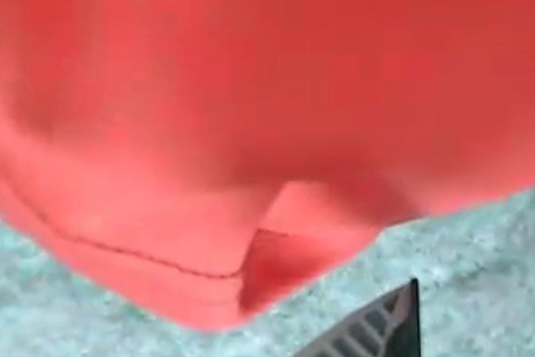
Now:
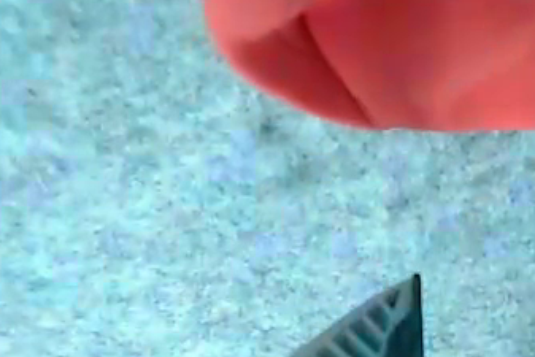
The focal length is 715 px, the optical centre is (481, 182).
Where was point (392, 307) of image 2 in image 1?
on the gripper
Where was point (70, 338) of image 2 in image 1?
out of view
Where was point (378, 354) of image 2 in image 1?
on the gripper
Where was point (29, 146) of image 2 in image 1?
out of view
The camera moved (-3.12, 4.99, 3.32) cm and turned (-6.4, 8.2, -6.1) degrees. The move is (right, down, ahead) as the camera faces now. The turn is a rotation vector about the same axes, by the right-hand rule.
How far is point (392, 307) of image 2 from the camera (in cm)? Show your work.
Same point in image 1: it moves with the camera, so can't triangulate
Depth: about 11.9 cm
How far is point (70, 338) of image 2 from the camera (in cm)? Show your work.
Same point in image 1: out of view, so can't triangulate
Depth: about 17.4 cm
